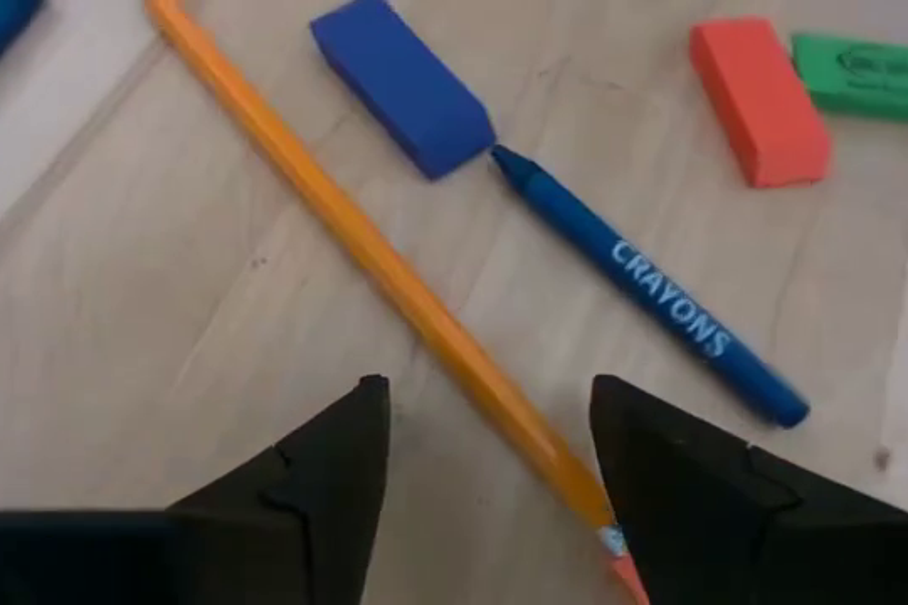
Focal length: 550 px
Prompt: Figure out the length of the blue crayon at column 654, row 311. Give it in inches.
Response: 3.6 in

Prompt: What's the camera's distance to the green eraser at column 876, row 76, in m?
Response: 0.147 m

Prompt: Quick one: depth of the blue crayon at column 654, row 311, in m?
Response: 0.122 m

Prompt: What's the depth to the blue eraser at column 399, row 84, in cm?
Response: 13.0 cm

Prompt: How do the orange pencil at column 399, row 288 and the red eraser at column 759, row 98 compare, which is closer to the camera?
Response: the orange pencil

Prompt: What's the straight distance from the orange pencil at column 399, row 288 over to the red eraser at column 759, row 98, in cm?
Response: 10.7 cm

